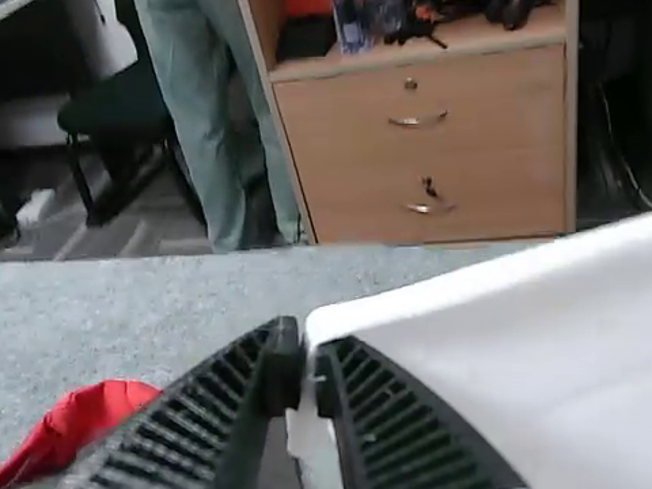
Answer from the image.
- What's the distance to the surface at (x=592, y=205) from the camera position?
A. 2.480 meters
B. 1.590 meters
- B. 1.590 meters
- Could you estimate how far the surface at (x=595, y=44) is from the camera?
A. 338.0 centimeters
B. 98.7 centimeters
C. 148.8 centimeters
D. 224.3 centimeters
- C. 148.8 centimeters
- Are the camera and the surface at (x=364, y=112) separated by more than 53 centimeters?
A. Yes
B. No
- A. Yes
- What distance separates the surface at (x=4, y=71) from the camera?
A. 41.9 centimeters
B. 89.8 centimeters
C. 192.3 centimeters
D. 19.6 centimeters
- C. 192.3 centimeters
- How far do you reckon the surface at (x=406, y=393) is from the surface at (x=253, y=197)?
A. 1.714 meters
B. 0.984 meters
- A. 1.714 meters
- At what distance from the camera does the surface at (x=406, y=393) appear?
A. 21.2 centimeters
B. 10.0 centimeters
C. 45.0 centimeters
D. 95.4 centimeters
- B. 10.0 centimeters
